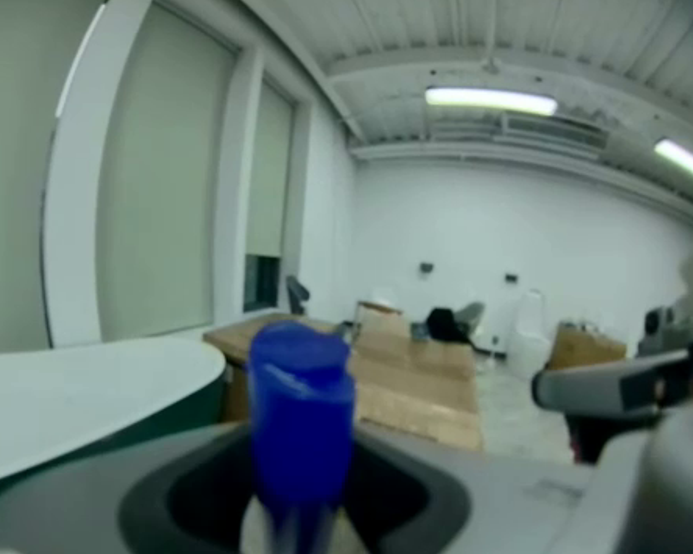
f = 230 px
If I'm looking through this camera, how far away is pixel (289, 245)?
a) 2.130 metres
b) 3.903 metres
a
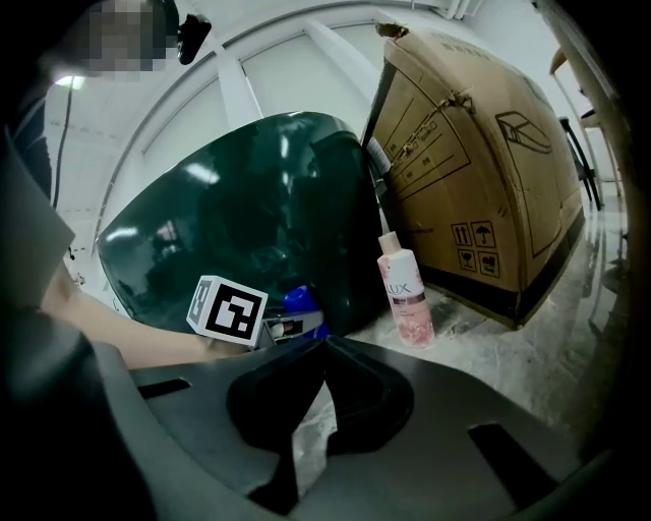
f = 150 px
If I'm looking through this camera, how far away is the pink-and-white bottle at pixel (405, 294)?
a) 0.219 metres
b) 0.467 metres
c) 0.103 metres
a
